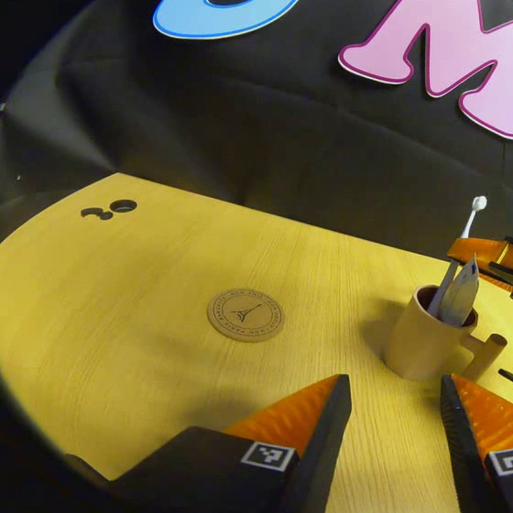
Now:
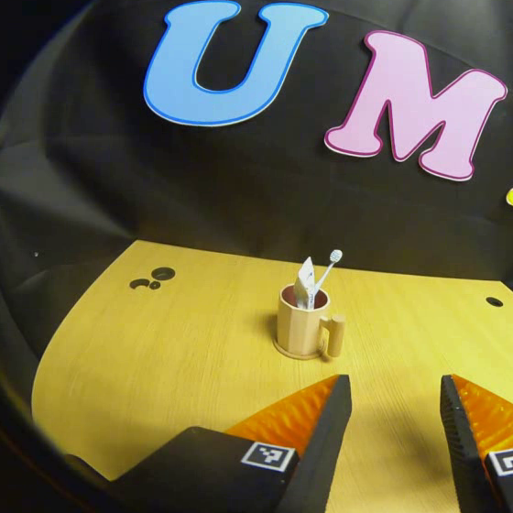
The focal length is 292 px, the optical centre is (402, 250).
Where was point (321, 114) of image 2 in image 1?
[341, 31]
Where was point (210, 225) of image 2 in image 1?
[192, 159]
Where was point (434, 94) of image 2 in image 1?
[485, 29]
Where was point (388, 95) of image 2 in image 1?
[427, 19]
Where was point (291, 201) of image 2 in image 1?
[289, 135]
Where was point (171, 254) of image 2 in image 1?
[144, 188]
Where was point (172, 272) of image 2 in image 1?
[134, 205]
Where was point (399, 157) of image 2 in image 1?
[434, 91]
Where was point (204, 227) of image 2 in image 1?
[186, 161]
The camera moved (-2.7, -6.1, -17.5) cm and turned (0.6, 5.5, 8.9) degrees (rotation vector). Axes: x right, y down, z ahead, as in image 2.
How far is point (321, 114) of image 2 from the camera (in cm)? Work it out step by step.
In image 1: (341, 31)
Lens distortion: too large to triangulate
Depth by eye: about 48.9 cm
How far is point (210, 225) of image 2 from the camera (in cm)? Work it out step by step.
In image 1: (192, 159)
Lens distortion: too large to triangulate
Depth by eye: about 56.7 cm
